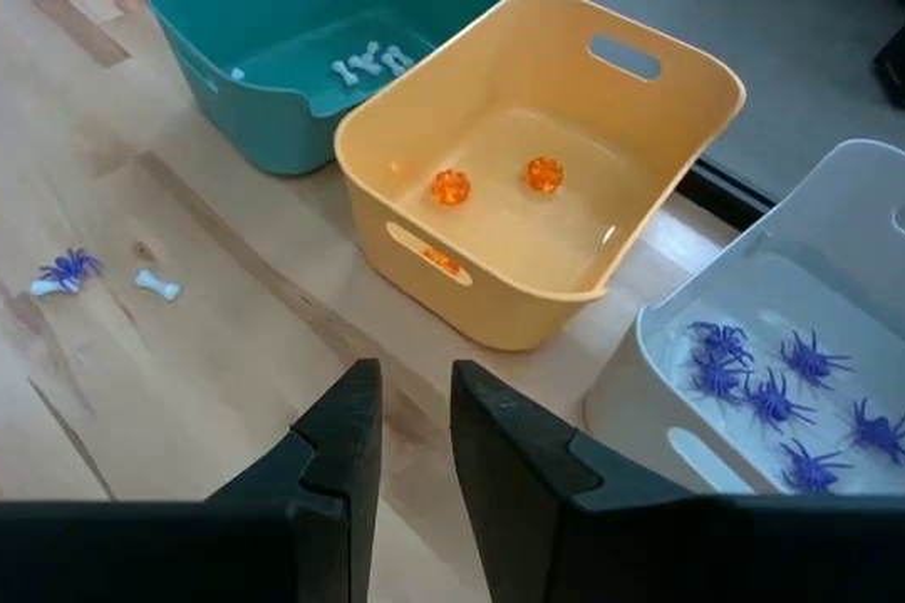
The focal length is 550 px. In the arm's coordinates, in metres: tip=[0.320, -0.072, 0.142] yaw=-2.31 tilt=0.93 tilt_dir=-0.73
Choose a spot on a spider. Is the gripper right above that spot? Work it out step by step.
Spider: pixel (811, 365)
Where the gripper would land: (404, 530)
Gap right in the image ≈ 0.216 m
Gap up in the image ≈ 0.081 m
Image right, in the arm's axes = (cos(yaw), sin(yaw)) = (cos(-2.31), sin(-2.31)) = (-0.674, -0.739)
Image up, in the arm's axes = (-sin(yaw), cos(yaw)) = (0.739, -0.674)
Move = gap right × image right + gap up × image up = 0.216 × (-0.674, -0.739) + 0.081 × (0.739, -0.674) = (-0.086, -0.214) m
Goal = tip + move = (0.320, -0.072) + (-0.086, -0.214) = (0.234, -0.286) m
Distance to move = √((-0.086)² + (-0.214)²) = 0.231 m
Lined up (within 0.02 m)? 0.231 ≥ 0.02, so no
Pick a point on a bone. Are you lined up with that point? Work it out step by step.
Bone: pixel (146, 282)
Where the gripper would land: (404, 530)
Gap right in the image ≈ -0.137 m
Gap up in the image ≈ 0.125 m
Image right, in the arm's axes = (cos(yaw), sin(yaw)) = (cos(-2.31), sin(-2.31)) = (-0.674, -0.739)
Image up, in the arm's axes = (-sin(yaw), cos(yaw)) = (0.739, -0.674)
Move = gap right × image right + gap up × image up = -0.137 × (-0.674, -0.739) + 0.125 × (0.739, -0.674) = (0.185, 0.017) m
Goal = tip + move = (0.320, -0.072) + (0.185, 0.017) = (0.505, -0.055) m
Distance to move = √(0.185² + 0.017²) = 0.186 m
Lined up (within 0.02 m)? 0.186 ≥ 0.02, so no
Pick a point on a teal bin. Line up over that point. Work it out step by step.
Teal bin: pixel (272, 42)
Where the gripper would land: (404, 530)
Gap right in the image ≈ -0.089 m
Gap up in the image ≈ 0.333 m
Image right, in the arm's axes = (cos(yaw), sin(yaw)) = (cos(-2.31), sin(-2.31)) = (-0.674, -0.739)
Image up, in the arm's axes = (-sin(yaw), cos(yaw)) = (0.739, -0.674)
Move = gap right × image right + gap up × image up = -0.089 × (-0.674, -0.739) + 0.333 × (0.739, -0.674) = (0.306, -0.159) m
Goal = tip + move = (0.320, -0.072) + (0.306, -0.159) = (0.626, -0.231) m
Distance to move = √(0.306² + (-0.159)²) = 0.345 m
Lined up before moving (within 0.02 m)? 0.345 ≥ 0.02, so no
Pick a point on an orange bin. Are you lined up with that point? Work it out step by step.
Orange bin: pixel (558, 82)
Where the gripper would land: (404, 530)
Gap right in the image ≈ 0.109 m
Gap up in the image ≈ 0.270 m
Image right, in the arm's axes = (cos(yaw), sin(yaw)) = (cos(-2.31), sin(-2.31)) = (-0.674, -0.739)
Image up, in the arm's axes = (-sin(yaw), cos(yaw)) = (0.739, -0.674)
Move = gap right × image right + gap up × image up = 0.109 × (-0.674, -0.739) + 0.270 × (0.739, -0.674) = (0.126, -0.263) m
Goal = tip + move = (0.320, -0.072) + (0.126, -0.263) = (0.446, -0.335) m
Distance to move = √(0.126² + (-0.263)²) = 0.292 m
Lined up (within 0.02 m)? 0.292 ≥ 0.02, so no
